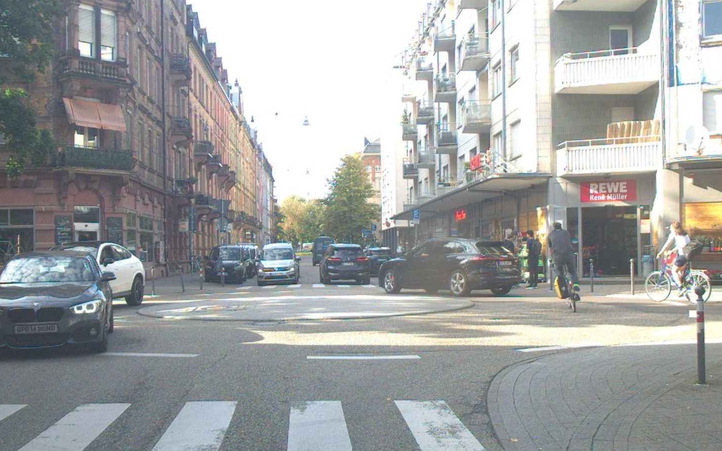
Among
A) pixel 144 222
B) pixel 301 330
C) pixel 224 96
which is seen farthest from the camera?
pixel 224 96

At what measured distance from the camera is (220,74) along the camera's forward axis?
7584cm

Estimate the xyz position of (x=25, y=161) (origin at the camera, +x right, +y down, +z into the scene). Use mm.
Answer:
(-11881, -2151, 28616)

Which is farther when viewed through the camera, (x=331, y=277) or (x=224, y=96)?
(x=224, y=96)

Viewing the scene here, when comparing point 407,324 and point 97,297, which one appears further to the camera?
point 407,324

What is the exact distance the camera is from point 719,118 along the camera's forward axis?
25.5 metres

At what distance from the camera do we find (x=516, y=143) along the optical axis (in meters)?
31.5

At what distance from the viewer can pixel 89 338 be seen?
11.1 m

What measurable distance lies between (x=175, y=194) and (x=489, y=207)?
19.0 meters

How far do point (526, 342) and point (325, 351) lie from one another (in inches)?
122

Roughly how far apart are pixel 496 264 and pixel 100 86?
19.3m

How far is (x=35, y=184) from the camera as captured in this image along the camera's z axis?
3218cm

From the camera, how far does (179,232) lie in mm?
50543

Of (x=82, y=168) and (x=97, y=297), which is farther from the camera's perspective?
(x=82, y=168)

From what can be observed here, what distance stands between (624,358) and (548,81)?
1936cm

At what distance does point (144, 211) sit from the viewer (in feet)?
131

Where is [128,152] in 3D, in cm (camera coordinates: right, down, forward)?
(-1046, -314, 3652)

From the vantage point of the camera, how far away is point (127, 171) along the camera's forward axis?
111 ft

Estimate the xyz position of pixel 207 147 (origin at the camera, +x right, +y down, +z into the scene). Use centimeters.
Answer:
(-1112, -536, 5873)

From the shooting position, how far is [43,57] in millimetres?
27420

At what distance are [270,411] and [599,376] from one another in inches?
148

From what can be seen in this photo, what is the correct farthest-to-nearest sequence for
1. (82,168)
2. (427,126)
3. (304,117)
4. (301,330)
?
(427,126) → (304,117) → (82,168) → (301,330)

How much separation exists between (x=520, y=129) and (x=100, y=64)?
668 inches
